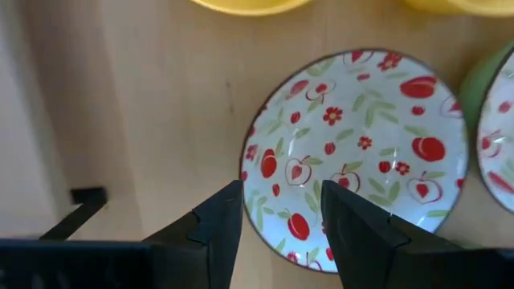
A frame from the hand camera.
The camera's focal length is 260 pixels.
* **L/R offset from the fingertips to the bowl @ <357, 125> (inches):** right by 2.1
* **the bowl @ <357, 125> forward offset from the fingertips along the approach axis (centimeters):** 6.9
